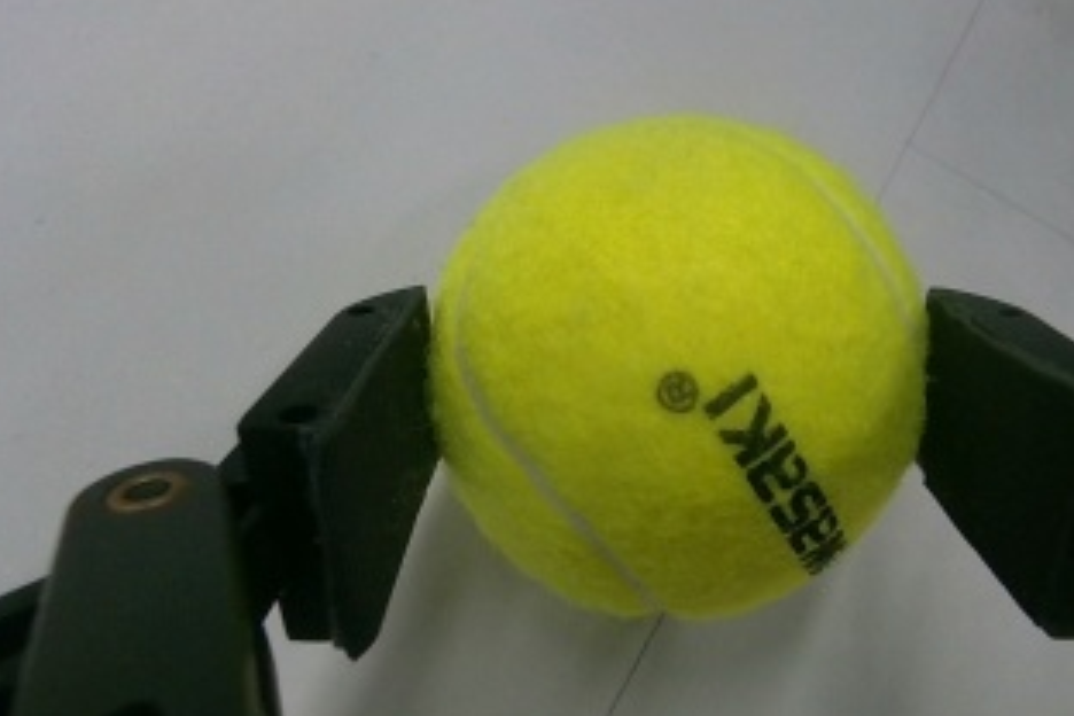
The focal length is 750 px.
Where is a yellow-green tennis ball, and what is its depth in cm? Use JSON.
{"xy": [679, 359], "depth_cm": 6.6}
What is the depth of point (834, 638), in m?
0.127
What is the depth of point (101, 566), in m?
0.061
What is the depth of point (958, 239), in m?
0.171
